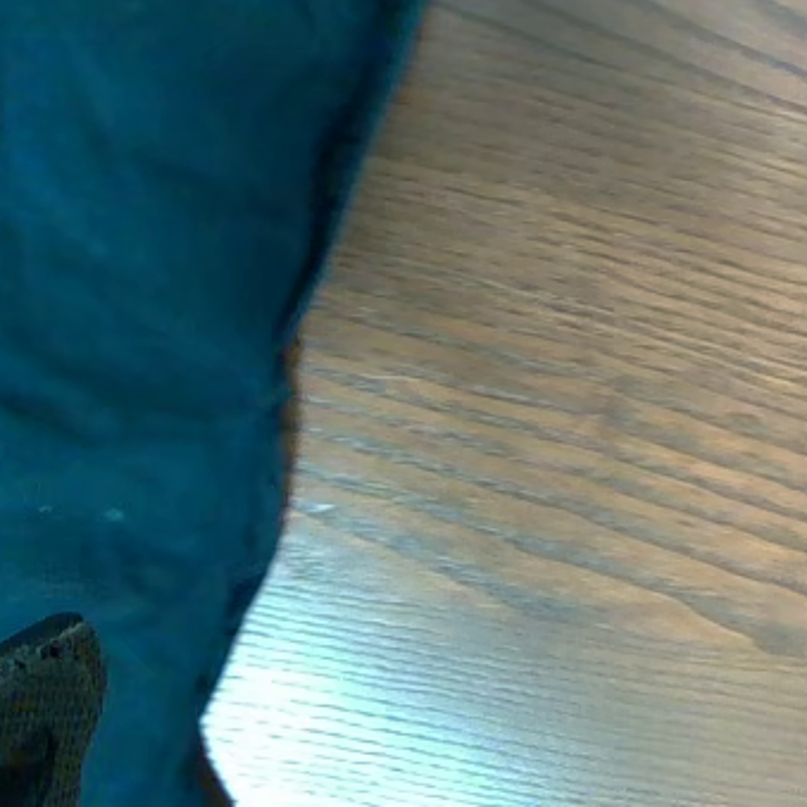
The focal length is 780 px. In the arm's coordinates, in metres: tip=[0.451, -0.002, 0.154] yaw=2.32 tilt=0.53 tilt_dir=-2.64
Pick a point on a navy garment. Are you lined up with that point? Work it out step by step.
Navy garment: pixel (36, 136)
Spot straight below the gripper: (393, 510)
Offset right in the picture: about -0.091 m
Offset up in the picture: about 0.096 m
Picture right, in the arm's axes = (cos(yaw), sin(yaw)) = (cos(2.32), sin(2.32)) = (-0.681, 0.732)
Picture up, in the arm's axes = (-sin(yaw), cos(yaw)) = (-0.732, -0.681)
Move = offset right * picture right + offset up * picture up = -0.091 * (-0.681, 0.732) + 0.096 * (-0.732, -0.681) = (-0.008, -0.132) m
Target = tip + move = (0.451, -0.002) + (-0.008, -0.132) = (0.443, -0.134) m
Length of the move = sqrt((-0.008)^2 + (-0.132)^2) = 0.132 m
Lined up (within 0.02 m)? 0.132 >= 0.02, so no
